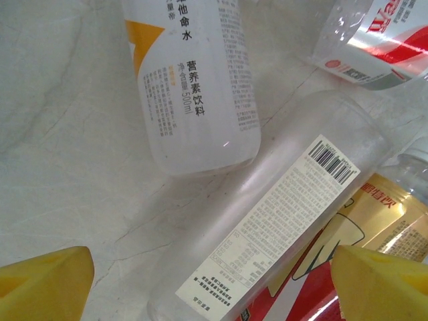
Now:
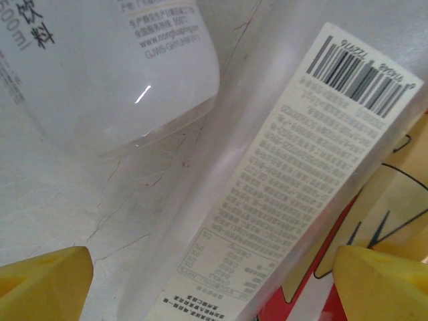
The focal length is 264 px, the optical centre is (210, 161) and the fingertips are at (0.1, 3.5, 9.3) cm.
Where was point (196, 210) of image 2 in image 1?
[234, 217]
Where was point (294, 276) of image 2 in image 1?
[278, 278]
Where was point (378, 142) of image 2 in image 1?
[337, 197]
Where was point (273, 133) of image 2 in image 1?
[286, 181]
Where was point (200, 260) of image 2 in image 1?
[227, 251]
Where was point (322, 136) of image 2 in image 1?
[310, 188]
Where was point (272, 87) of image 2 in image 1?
[289, 157]
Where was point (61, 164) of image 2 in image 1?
[120, 177]
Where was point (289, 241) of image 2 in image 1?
[283, 248]
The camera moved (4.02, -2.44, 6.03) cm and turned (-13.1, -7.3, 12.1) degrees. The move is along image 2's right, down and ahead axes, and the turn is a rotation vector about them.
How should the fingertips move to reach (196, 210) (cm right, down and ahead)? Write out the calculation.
Same point in image 1: (234, 217)
Lens distortion: small
Without the rotation = (234, 217) rotated by (13.1, 7.3, -12.1) degrees = (273, 147)
Disparity in x = 273 - 196 = 77 px
Pixels from centre = 273 - 210 = 63 px
Depth = (focal length * move right - pixels from centre * move ahead) / disparity = (264 * 4.02 - 63 * 6.03) / 77 = (1061.28 - 379.89) / 77 = 681.39 / 77 = 8.8 cm
Right of the camera = (x - centre x) * depth / focal length = (196 - 210) * 8.8 / 264 = -0.5 cm
Down from the camera = (y - centre y) * depth / focal length = (210 - 161) * 8.8 / 264 = 1.6 cm
From the fingertips = (right, down, depth) - fingertips = (-0.5, 1.6, 8.8) - (0.1, 3.5, 9.3) = (-0.6, -1.9, -0.5) cm
Between the fingers? no
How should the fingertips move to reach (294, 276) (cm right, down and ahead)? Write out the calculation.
Same point in image 1: (278, 278)
Lens distortion: small
Without the rotation = (278, 278) rotated by (13.1, 7.3, -12.1) degrees = (326, 196)
Disparity in y = 196 - 276 = -80 px
Pixels from centre = 196 - 161 = 35 px
Depth = (focal length * move down - pixels from centre * move ahead) / disparity = (264 * (-2.44) - 35 * 6.03) / (-80) = (-644.16 - 211.05) / (-80) = -855.21 / (-80) = 10.7 cm
Right of the camera = (x - centre x) * depth / focal length = (294 - 210) * 10.7 / 264 = 3.4 cm
Down from the camera = (y - centre y) * depth / focal length = (276 - 161) * 10.7 / 264 = 4.7 cm
From the fingertips = (right, down, depth) - fingertips = (3.4, 4.7, 10.7) - (0.1, 3.5, 9.3) = (3.3, 1.2, 1.4) cm
Between the fingers? maybe
